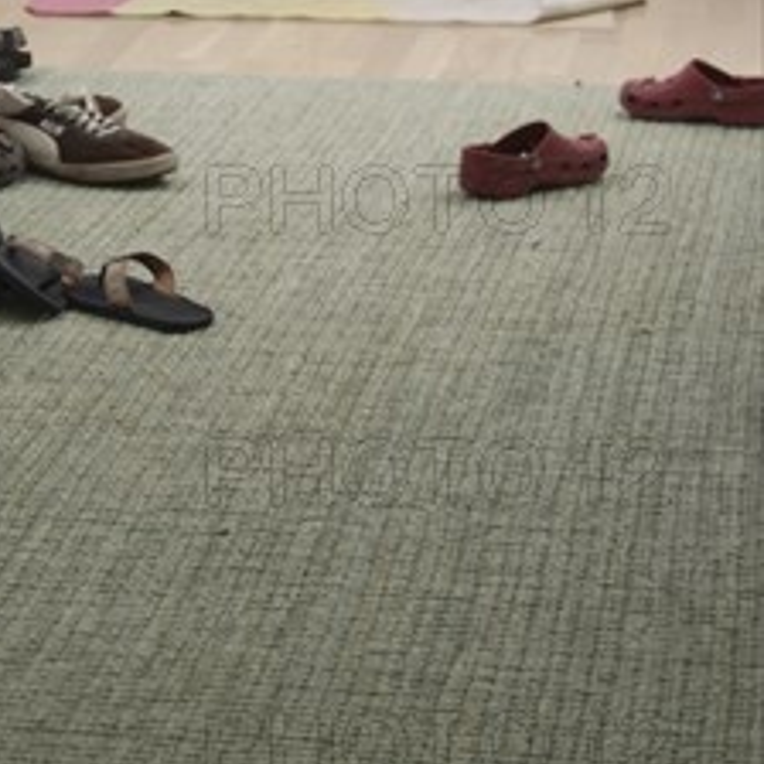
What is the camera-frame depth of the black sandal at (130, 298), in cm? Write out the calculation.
Edge pixels: (66, 281), (213, 318)
Physical size across the view ≈ 14.5 cm
Size in the image = sqrt((213 - 66)^2 + (318 - 281)^2) = 152 px
Focal length ≈ 2890 px
Depth = focal length * physical size / size in the image = 2890 * 14.5 / 152 = 275.7 cm
